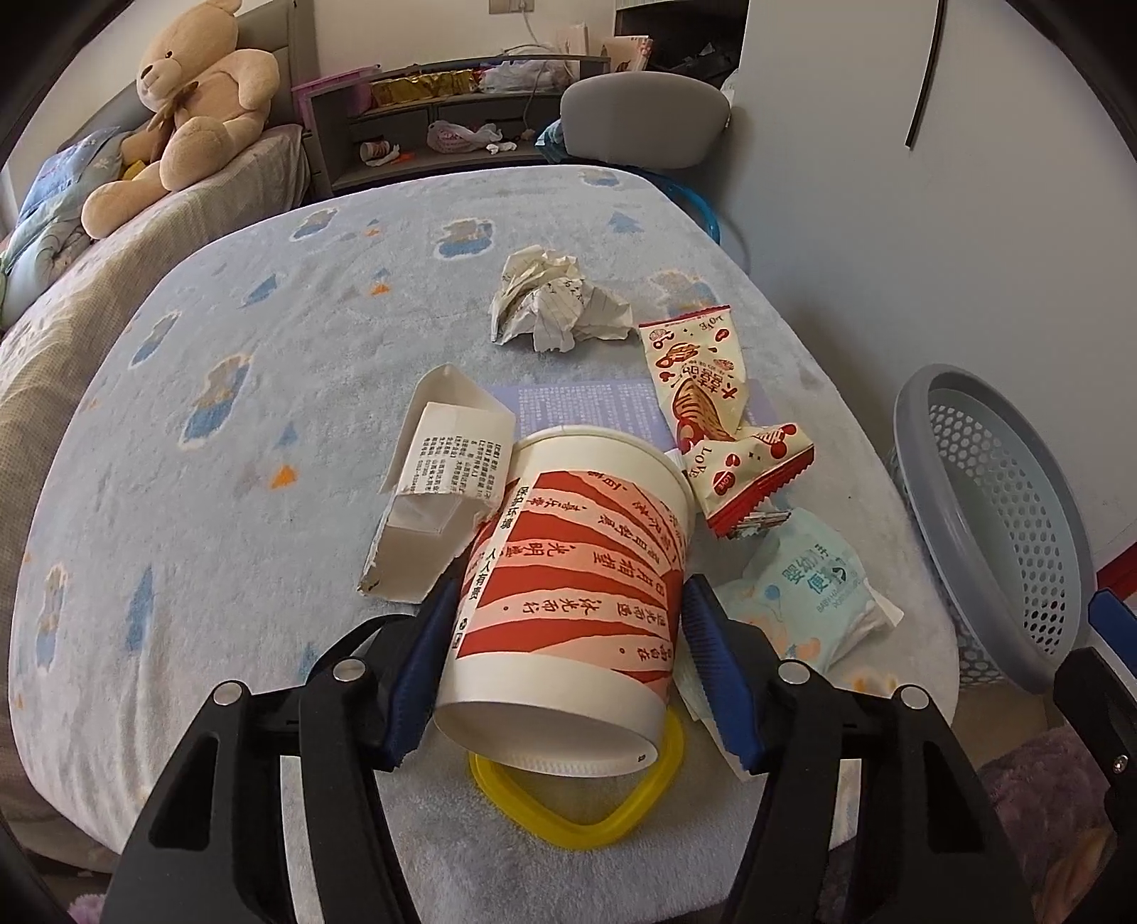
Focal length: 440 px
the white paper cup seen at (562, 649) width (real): 5 cm
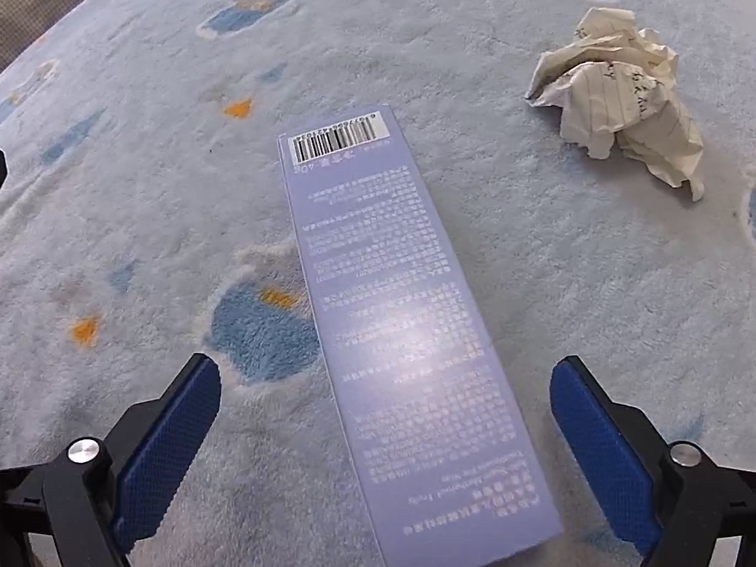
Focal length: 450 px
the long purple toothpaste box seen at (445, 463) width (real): 4 cm
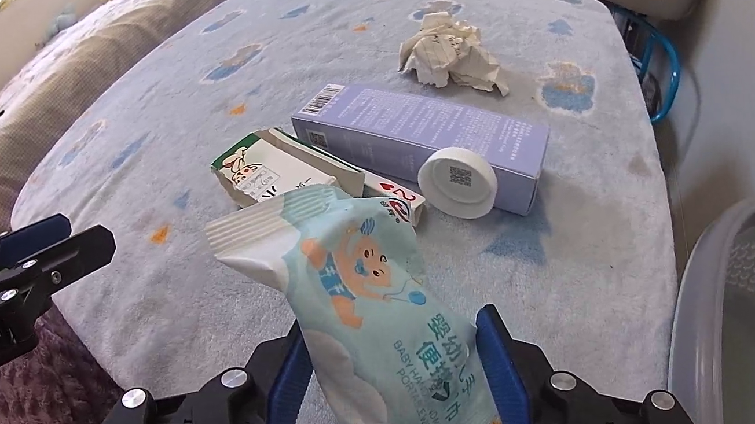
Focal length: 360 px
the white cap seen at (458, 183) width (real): 4 cm
